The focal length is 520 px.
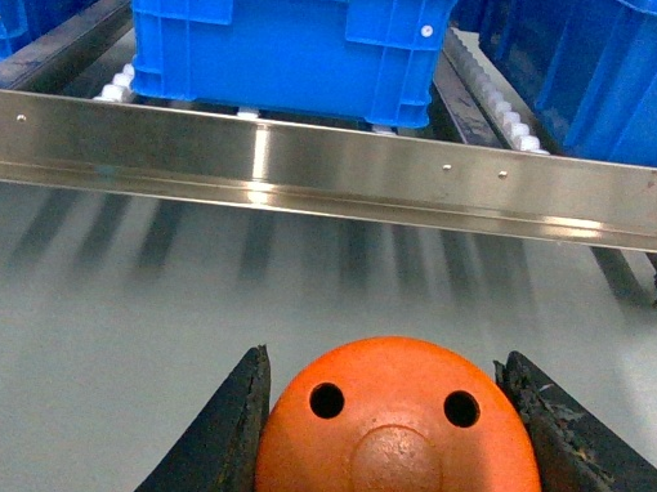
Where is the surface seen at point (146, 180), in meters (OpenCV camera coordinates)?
(-0.188, -0.066, 0.523)

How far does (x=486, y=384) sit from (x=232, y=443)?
48 millimetres

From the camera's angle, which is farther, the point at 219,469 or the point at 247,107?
the point at 247,107

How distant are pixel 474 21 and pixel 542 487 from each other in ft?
3.158

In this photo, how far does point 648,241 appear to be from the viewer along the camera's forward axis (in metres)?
0.593

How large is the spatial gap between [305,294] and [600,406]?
479 millimetres

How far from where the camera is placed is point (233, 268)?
0.862 m

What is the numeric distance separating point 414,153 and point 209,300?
43.4 cm

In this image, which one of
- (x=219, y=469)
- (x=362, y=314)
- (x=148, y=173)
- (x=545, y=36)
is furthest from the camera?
(x=362, y=314)

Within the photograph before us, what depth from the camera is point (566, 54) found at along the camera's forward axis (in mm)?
608

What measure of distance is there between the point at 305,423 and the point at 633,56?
55.2 cm

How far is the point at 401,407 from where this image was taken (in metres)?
0.078

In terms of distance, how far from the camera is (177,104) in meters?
0.559

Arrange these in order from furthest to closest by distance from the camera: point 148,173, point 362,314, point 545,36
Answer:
point 362,314 > point 545,36 > point 148,173

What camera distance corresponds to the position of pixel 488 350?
81.9cm

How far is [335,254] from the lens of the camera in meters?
0.927

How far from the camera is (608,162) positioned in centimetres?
53.0

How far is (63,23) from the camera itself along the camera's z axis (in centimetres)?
64.8

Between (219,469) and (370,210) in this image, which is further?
(370,210)

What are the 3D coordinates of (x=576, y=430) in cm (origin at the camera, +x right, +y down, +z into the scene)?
(3.5, 2.6, 7.4)

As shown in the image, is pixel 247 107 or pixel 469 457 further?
pixel 247 107

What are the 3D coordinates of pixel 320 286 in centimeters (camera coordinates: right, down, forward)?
(-1.6, 6.9, 86.2)

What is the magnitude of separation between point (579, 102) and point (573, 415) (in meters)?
0.573
